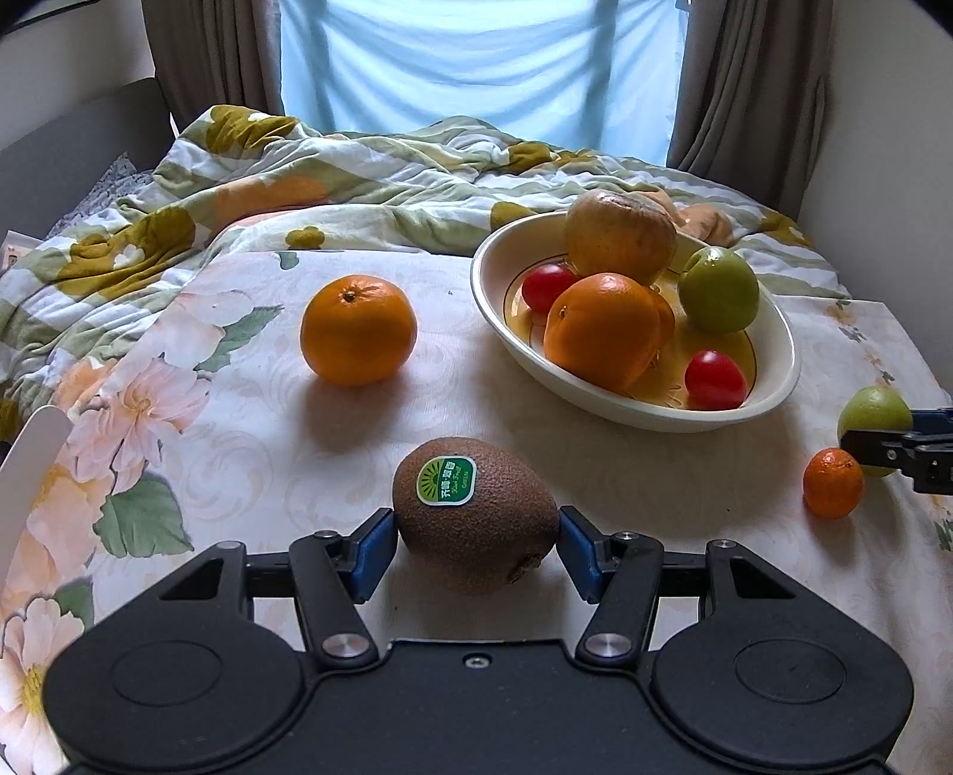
Input: How much is the width of the brown kiwi at (477,545)? A rough figure will do.
Output: 5 cm.
Input: From the camera, how far is the brown kiwi at (477,545)?
(1) 3 cm
(2) 12 cm
(3) 6 cm
Output: 2
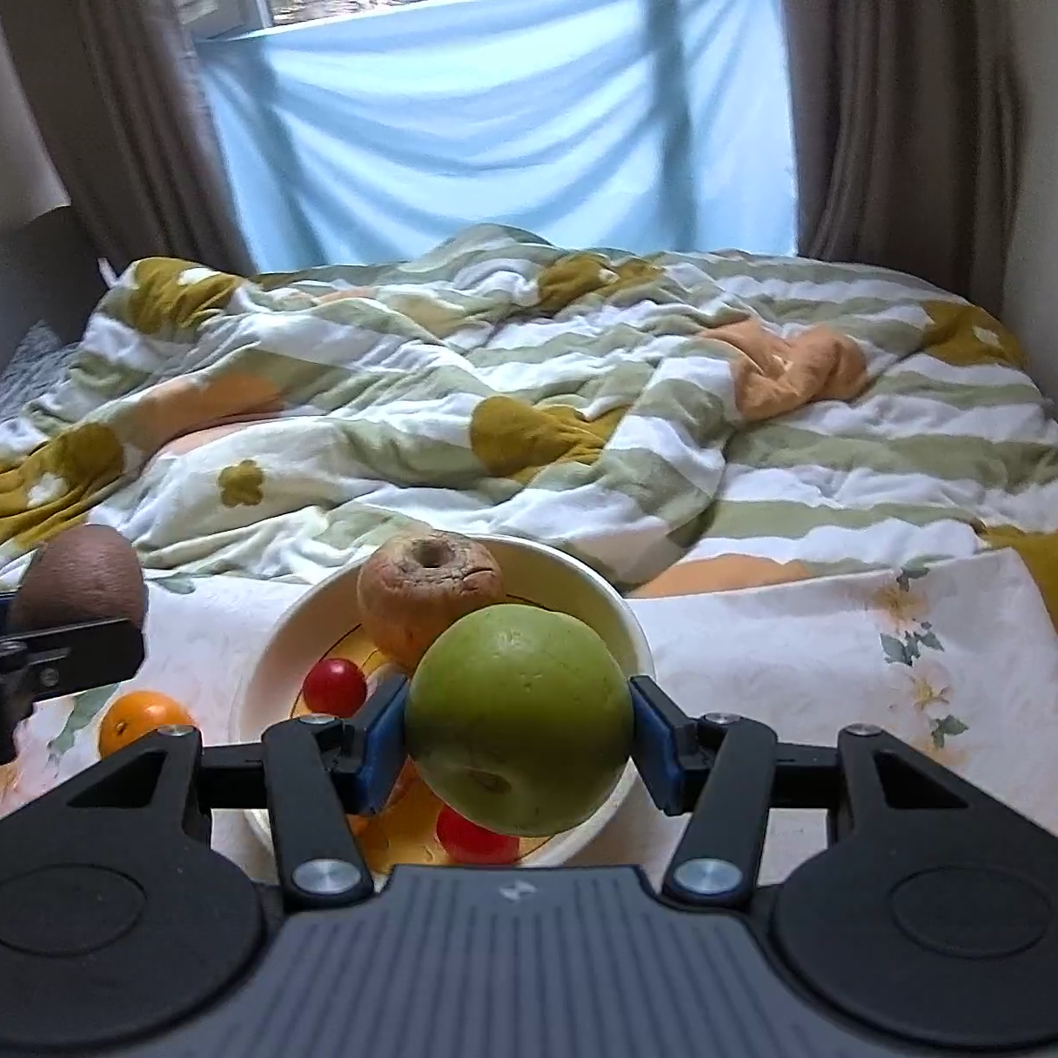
Input: How much is the width of the large green apple at (517,720)?
(1) 4 cm
(2) 2 cm
Output: 1
Input: From the camera, how far is the bowl at (319,626)?
(1) 23 cm
(2) 34 cm
Output: 2
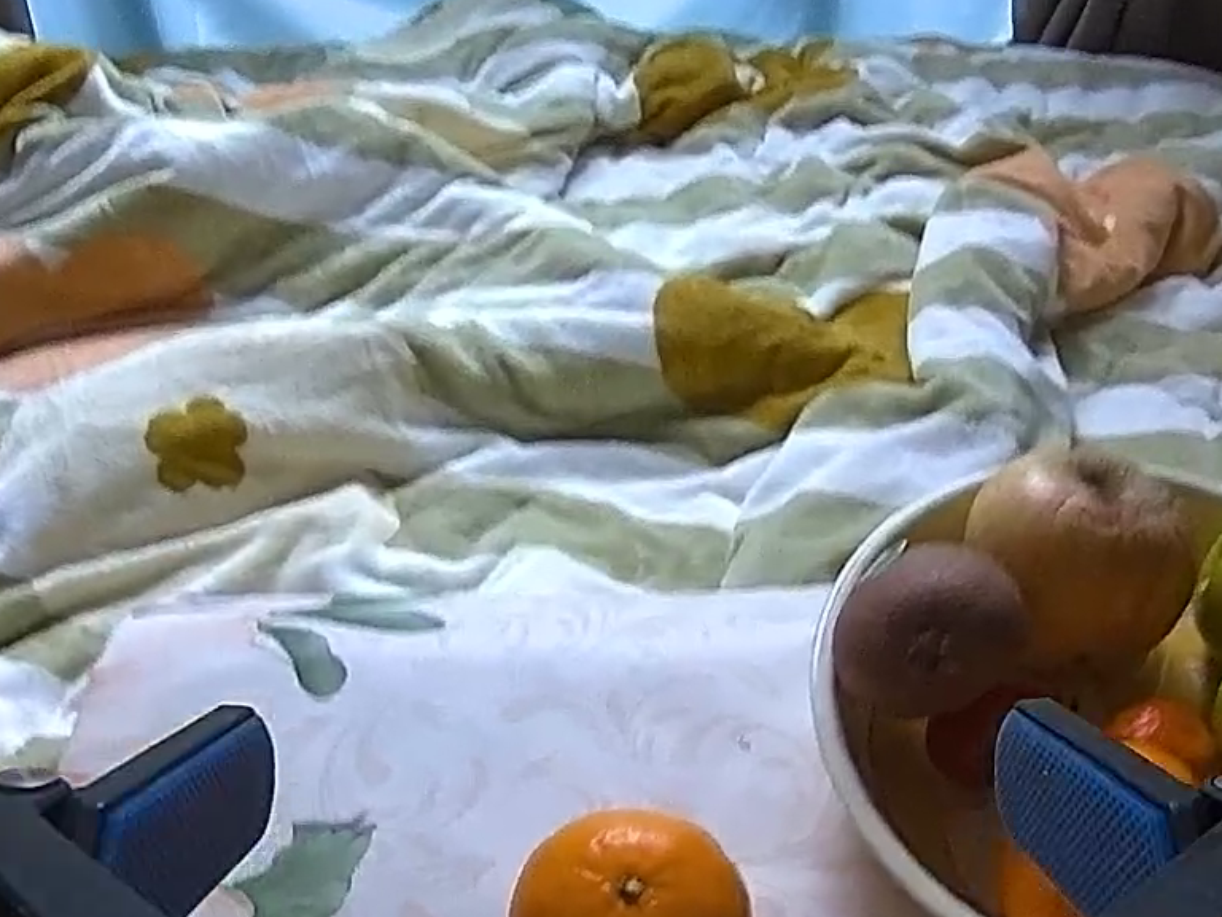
Input: How much is the width of the kiwi at (936,626)?
(1) 10 cm
(2) 18 cm
(3) 5 cm
Output: 3
Input: From the camera, how far is the orange at (627,913)?
(1) 40 cm
(2) 63 cm
(3) 25 cm
Output: 3
